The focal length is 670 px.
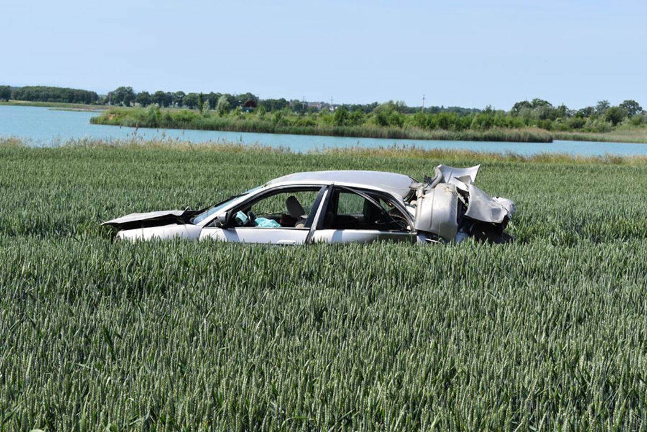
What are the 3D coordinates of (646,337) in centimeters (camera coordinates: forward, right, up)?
(498, 241, -91)

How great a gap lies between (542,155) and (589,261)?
31.1 meters

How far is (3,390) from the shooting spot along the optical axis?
3.70 m

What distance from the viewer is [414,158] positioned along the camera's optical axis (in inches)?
1313

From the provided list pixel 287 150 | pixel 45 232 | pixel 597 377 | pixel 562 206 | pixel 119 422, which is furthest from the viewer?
pixel 287 150

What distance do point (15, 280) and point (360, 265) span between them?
3315 millimetres

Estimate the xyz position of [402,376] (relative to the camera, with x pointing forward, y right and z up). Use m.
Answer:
(4.05, 0.48, -0.97)

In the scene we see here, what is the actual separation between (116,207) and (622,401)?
984 cm

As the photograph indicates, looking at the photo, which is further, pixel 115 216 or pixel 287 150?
pixel 287 150

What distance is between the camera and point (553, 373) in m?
4.13

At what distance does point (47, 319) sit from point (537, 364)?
3.44 meters

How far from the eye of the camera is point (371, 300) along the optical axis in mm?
6023

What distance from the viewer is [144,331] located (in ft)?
15.5

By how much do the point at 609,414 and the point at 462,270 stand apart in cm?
347

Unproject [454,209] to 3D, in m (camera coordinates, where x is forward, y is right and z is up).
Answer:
(7.16, 1.40, 0.07)

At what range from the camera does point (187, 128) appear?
7469cm

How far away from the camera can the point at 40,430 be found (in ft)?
10.4

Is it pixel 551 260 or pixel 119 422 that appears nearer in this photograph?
pixel 119 422

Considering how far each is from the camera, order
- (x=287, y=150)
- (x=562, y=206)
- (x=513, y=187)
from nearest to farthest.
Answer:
(x=562, y=206), (x=513, y=187), (x=287, y=150)

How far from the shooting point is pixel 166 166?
23.1m

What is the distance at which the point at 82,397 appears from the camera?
12.2 ft

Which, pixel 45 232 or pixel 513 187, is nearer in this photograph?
pixel 45 232

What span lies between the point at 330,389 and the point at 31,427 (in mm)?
1564
